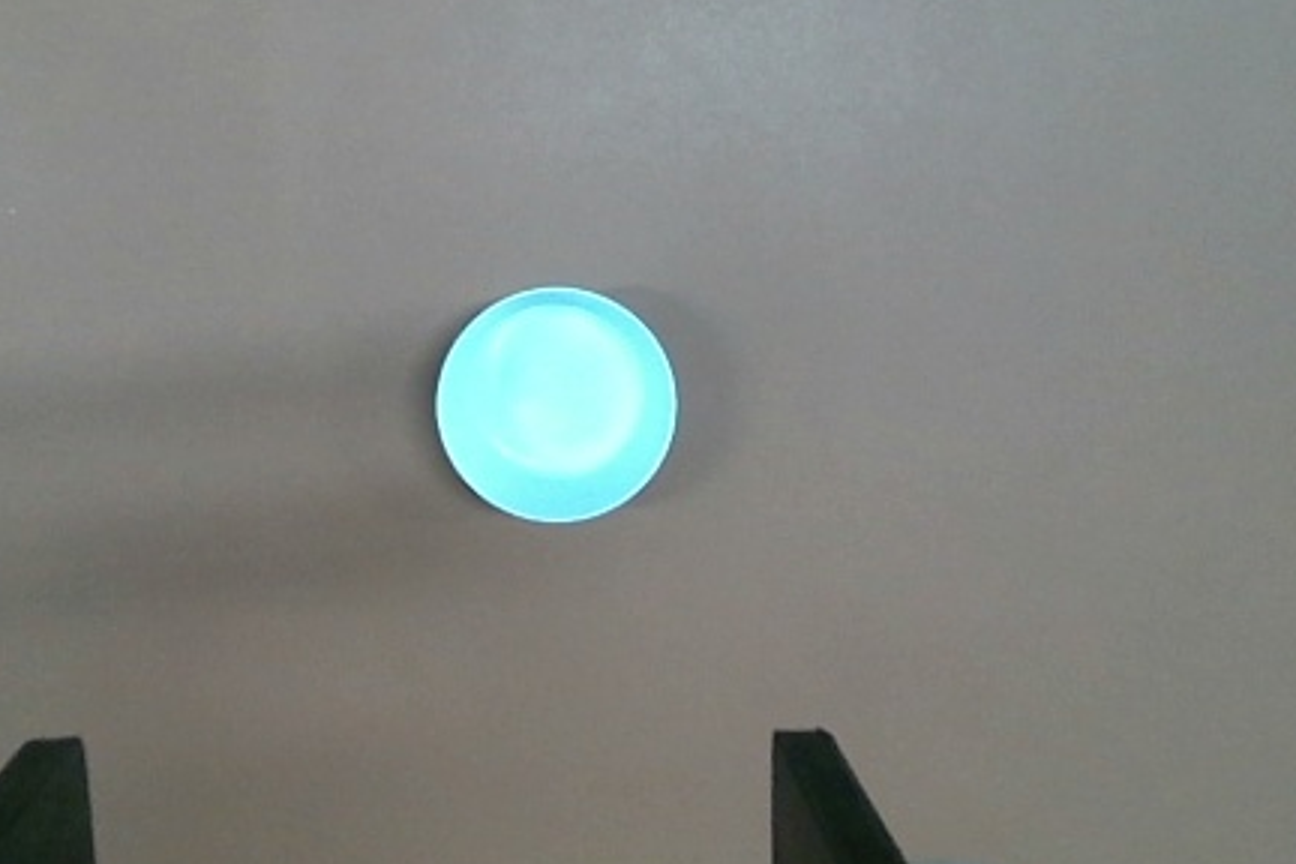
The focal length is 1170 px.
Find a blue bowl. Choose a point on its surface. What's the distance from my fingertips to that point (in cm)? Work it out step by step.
Where the fingertips would meet: pixel (432, 754), depth: about 16.4 cm
Blue bowl: pixel (556, 379), depth: about 61.7 cm
Ahead = object depth - fingertip depth = 61.7 - 16.4 = 45.3 cm
Right of the fingertips: about 3.6 cm
Down from the fingertips: about -3.4 cm
Total distance = sqrt(ahead^2 + right^2 + down^2) = sqrt(45.3^2 + 3.6^2 + (-3.4)^2) = 45.6 cm
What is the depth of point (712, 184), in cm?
60.9
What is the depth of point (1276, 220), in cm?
59.9
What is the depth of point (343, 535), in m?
0.642
